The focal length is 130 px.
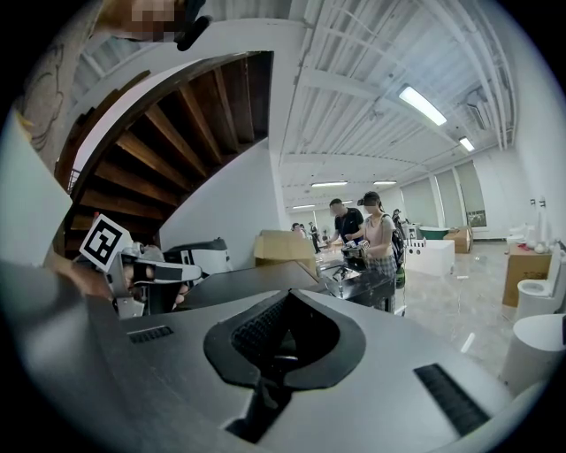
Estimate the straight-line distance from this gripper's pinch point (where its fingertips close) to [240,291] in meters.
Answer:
0.45

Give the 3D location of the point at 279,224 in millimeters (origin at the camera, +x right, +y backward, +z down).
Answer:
(-158, -1828, -9)

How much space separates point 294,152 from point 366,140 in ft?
4.75

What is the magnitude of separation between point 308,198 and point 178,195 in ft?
12.16

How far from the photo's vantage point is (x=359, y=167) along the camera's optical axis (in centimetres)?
335.8

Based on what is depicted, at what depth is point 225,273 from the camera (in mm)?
767

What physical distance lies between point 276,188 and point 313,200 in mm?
2734

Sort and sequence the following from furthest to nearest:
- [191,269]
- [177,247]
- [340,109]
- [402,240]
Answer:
1. [340,109]
2. [402,240]
3. [177,247]
4. [191,269]

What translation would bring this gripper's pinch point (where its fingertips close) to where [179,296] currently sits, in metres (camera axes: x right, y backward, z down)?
(-0.177, -0.062, 0.067)

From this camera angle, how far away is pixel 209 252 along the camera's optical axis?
1093 millimetres

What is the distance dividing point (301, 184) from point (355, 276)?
3591 mm

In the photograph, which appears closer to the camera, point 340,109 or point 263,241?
point 263,241

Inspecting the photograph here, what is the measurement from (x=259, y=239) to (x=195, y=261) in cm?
62.9

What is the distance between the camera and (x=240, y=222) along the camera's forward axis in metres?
1.68

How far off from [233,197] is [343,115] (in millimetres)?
1948

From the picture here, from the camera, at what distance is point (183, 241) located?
1440 mm

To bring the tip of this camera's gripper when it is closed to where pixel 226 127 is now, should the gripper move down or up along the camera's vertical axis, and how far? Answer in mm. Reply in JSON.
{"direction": "up", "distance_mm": 1071}

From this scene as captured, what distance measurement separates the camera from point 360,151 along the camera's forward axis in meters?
2.58

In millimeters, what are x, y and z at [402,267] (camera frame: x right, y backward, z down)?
(1323, -1261, 504)

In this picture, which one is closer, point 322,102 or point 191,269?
point 191,269

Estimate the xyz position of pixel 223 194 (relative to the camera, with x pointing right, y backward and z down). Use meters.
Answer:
(-0.882, -1.620, -0.404)

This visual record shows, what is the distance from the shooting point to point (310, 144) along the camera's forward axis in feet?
7.45

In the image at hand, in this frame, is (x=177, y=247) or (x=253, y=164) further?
(x=253, y=164)

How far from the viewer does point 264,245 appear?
1187 mm

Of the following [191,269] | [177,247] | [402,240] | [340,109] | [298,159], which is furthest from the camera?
[298,159]

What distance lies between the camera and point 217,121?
40.09 inches

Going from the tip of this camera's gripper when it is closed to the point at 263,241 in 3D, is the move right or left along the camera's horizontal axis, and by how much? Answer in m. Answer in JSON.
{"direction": "left", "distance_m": 0.241}
